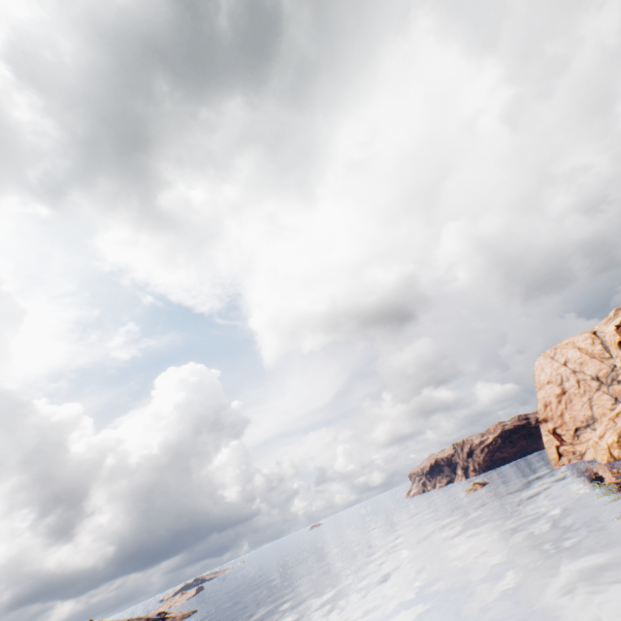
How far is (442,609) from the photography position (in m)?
33.0

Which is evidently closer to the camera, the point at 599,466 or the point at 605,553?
the point at 605,553

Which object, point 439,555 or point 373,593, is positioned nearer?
point 373,593

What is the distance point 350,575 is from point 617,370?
7507cm

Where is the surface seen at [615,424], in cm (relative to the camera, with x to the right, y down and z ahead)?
(6327, 2364, 6438)

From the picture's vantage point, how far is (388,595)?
4381 centimetres

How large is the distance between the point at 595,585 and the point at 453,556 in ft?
87.9

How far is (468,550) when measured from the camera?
1875 inches

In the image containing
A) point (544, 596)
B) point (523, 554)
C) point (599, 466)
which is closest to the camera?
point (544, 596)

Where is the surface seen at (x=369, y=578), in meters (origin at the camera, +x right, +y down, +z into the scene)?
(10.55, 48.20, 55.78)

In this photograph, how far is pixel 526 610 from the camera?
2642 centimetres

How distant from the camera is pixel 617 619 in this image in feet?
69.3

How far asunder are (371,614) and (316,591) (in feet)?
98.4

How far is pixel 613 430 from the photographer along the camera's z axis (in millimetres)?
63781

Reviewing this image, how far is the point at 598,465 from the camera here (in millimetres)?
64000

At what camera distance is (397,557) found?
202 feet

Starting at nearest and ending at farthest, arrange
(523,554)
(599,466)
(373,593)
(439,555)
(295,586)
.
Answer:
(523,554) → (373,593) → (439,555) → (599,466) → (295,586)

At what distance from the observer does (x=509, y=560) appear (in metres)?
37.7

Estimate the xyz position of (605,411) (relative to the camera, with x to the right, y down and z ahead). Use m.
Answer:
(75.65, 25.96, 79.50)

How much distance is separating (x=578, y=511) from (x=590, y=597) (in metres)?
25.0

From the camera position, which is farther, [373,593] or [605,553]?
[373,593]

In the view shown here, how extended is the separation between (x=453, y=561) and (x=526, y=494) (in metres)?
32.6

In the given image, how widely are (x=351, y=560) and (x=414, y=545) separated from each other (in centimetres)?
2237
